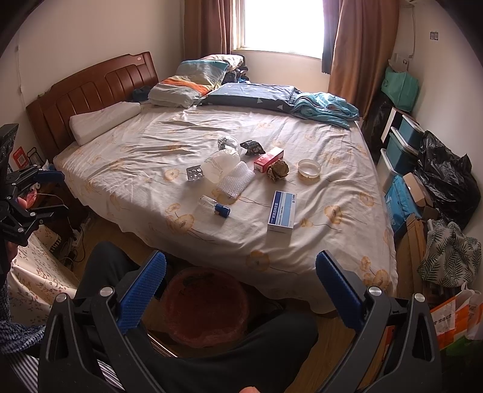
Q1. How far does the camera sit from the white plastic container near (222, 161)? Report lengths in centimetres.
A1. 59 cm

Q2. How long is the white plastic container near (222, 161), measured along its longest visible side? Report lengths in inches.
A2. 5 in

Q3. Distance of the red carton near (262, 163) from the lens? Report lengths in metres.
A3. 0.64 m

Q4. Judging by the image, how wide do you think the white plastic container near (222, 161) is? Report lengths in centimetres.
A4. 8 cm

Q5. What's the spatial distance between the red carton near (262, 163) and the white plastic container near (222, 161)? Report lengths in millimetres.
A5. 142 mm

